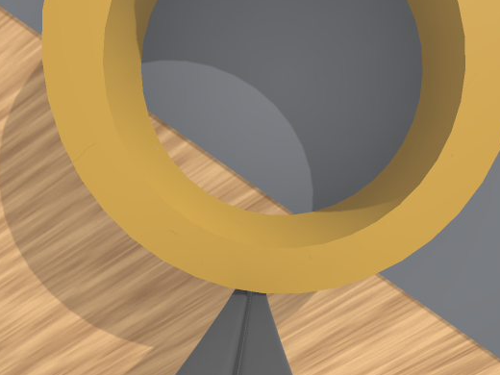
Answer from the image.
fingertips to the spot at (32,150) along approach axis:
1 centimetre
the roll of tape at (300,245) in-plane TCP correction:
right 1 centimetre and up 2 centimetres
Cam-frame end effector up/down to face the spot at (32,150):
up
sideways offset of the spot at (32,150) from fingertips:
left 6 centimetres
